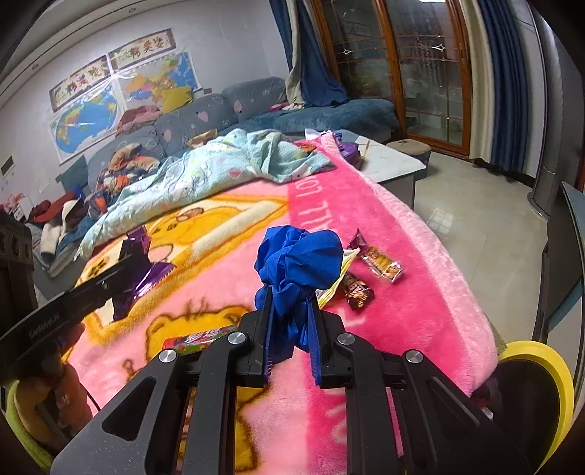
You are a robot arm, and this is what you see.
Would you say the purple wrapper @ <137, 270> or the light blue quilt @ <219, 164> is farther from the camera?
a. the purple wrapper b. the light blue quilt
-> b
State how much farther from the camera the colourful candy tube @ <199, 338> is than the crumpled blue bag @ <299, 256>.
a. 15 cm b. 9 cm
-> b
Need depth of the grey sofa @ <204, 117> from the camera.
a. 408 cm b. 219 cm c. 64 cm d. 118 cm
-> b
Check whether the distance from the camera to the tiled floor @ <475, 197> is below 200 cm.
a. No b. Yes
-> b
quick check: the surface at <327, 259> or the surface at <206, 253> closer to cam?
a. the surface at <206, 253> b. the surface at <327, 259>
-> b
What depth does the camera see the surface at <337, 251> at?
a. 11 cm b. 6 cm c. 16 cm d. 8 cm
-> a
Give me the depth of the surface at <451, 326>.
a. 11 cm b. 17 cm
-> b
